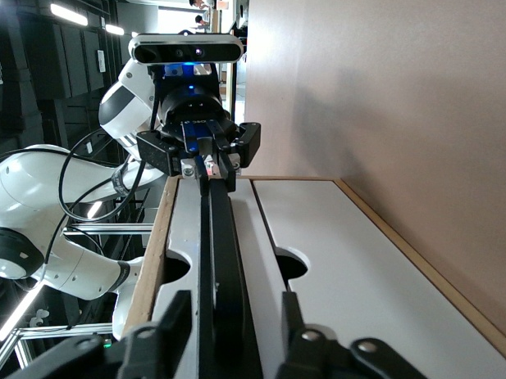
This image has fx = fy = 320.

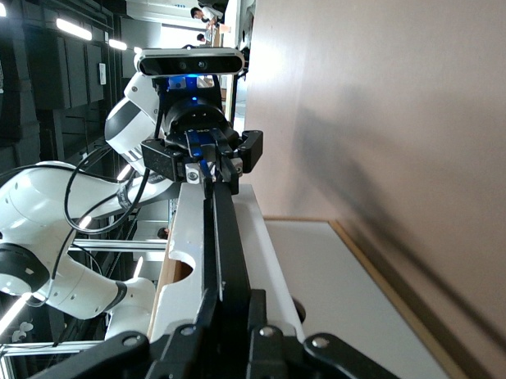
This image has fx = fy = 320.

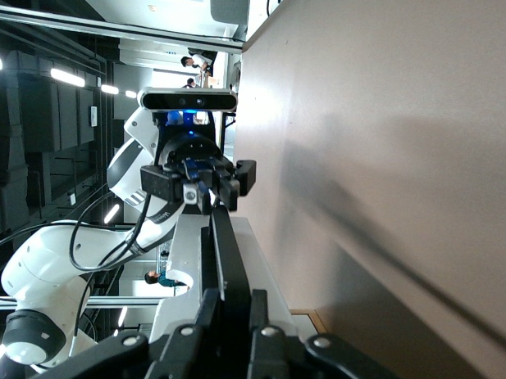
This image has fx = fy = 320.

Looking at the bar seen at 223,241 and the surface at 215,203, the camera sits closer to the bar seen at 223,241.
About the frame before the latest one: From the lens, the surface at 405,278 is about 10.4 inches away.
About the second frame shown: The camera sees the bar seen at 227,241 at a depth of 7.4 inches.
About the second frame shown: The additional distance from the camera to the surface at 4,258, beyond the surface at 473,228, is 11.6 inches.
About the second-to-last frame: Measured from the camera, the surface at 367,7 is 14.1 inches away.
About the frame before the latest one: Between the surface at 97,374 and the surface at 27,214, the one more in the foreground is the surface at 97,374.
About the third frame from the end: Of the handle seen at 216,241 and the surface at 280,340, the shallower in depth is the surface at 280,340.
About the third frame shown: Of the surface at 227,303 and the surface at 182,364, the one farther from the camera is the surface at 227,303.
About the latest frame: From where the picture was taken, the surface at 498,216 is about 7.0 inches away.
